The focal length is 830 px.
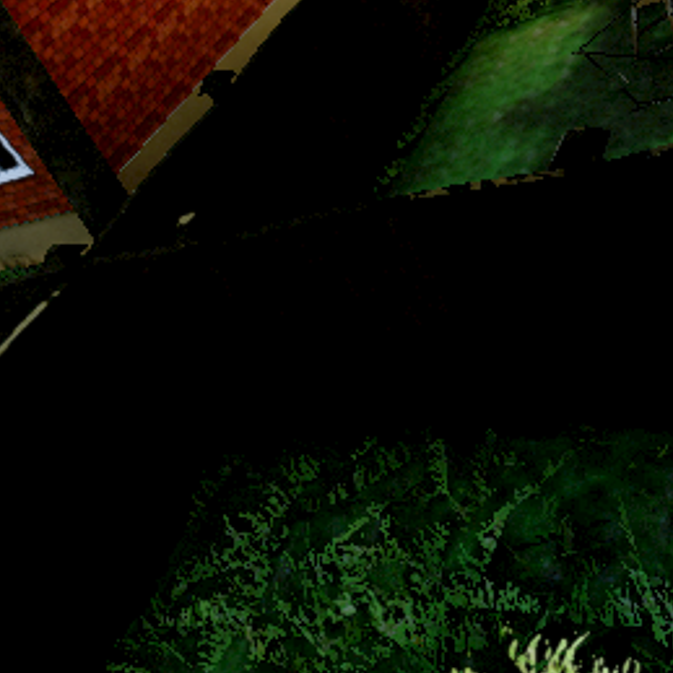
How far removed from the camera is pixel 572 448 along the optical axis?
675 cm

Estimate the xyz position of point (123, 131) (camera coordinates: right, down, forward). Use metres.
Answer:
(-3.30, -3.14, 15.66)

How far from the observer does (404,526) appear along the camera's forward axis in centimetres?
672

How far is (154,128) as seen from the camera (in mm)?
16242

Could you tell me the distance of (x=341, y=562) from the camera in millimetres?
6858

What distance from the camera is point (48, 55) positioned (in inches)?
580

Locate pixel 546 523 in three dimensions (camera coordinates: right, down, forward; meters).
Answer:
(1.67, 1.49, 6.27)

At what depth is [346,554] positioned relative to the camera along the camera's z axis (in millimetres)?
7063

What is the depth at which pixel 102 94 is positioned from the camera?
15445mm

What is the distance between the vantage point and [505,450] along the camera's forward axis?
23.4ft

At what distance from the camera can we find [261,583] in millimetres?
7348
